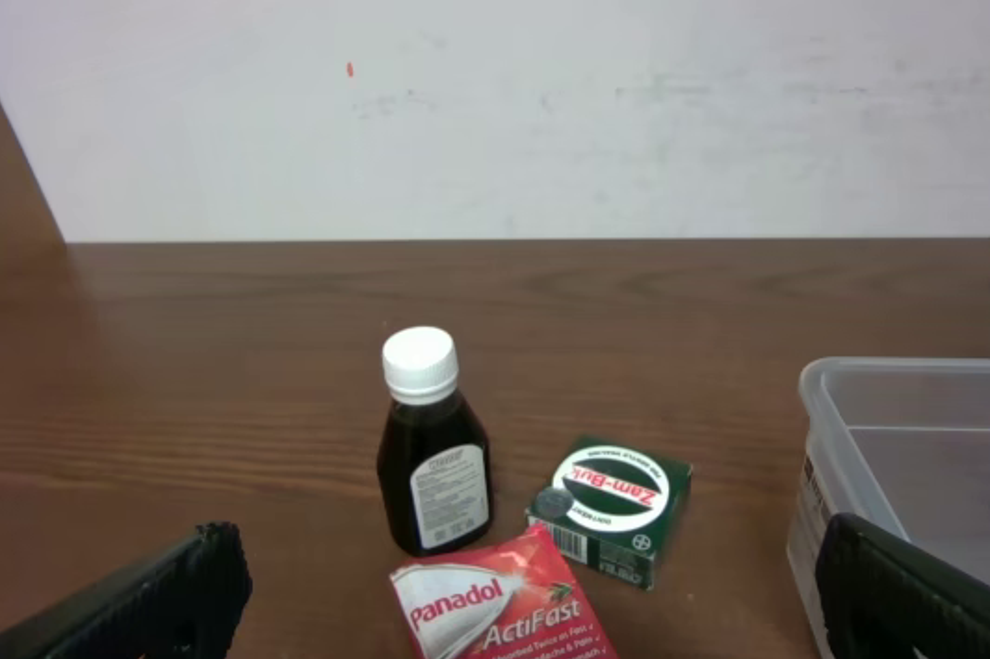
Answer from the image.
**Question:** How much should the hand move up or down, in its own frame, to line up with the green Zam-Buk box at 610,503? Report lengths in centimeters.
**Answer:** 12.3 down

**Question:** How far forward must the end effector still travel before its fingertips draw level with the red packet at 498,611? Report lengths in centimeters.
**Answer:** 8.7

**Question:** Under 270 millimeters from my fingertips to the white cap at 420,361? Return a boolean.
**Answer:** true

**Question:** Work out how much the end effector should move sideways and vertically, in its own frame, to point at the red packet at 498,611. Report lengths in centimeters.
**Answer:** 0.7 left / 12.1 down

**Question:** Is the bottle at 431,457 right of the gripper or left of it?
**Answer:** left

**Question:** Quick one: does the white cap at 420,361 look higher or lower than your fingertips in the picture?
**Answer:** higher

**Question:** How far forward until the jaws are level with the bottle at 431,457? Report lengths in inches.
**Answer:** 5.4

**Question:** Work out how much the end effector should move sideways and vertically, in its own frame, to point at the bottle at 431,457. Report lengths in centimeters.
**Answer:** 3.7 left / 8.8 down

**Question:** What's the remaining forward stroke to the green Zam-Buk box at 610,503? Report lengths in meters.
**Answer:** 0.148

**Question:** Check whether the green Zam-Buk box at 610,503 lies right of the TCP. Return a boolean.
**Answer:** true

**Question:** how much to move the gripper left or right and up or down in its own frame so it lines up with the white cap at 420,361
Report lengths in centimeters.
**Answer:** 3.9 left / 4.4 down

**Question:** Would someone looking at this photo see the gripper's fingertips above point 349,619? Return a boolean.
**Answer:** true

